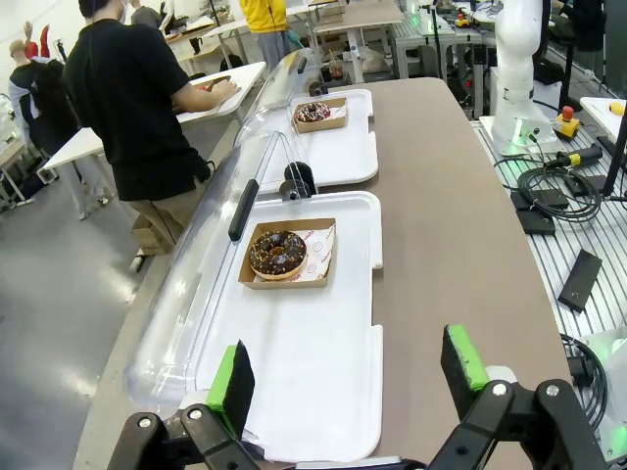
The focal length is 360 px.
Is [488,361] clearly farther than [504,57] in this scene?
No

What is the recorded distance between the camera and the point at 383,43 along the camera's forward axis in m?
3.815

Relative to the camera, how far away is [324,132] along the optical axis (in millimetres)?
861

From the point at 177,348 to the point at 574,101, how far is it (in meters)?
3.458

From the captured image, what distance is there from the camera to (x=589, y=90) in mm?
2521

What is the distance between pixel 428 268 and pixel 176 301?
14.22 inches

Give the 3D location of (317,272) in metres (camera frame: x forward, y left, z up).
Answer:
(0.548, -0.008, -0.051)

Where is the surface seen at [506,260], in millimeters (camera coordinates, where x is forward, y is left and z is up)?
(492, -300, -32)

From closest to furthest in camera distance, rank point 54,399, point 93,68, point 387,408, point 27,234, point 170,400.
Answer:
point 170,400
point 387,408
point 93,68
point 54,399
point 27,234

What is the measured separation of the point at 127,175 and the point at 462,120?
100.2 centimetres

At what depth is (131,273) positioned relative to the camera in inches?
80.64

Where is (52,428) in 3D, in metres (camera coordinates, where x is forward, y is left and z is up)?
(1.321, 1.381, -1.001)

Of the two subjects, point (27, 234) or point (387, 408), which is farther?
point (27, 234)

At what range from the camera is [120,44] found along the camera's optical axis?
0.766 metres

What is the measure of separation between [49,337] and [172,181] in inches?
64.37

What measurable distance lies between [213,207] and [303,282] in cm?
17.8

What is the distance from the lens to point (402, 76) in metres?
2.224

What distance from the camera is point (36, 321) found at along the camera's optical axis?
1.894 meters

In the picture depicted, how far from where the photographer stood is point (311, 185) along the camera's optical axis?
66.2 centimetres

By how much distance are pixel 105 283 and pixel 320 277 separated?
6.674 ft

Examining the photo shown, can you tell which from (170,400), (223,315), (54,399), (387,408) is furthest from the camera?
(54,399)

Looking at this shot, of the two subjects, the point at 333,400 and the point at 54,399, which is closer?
the point at 333,400

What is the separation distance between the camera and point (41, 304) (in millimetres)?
2008
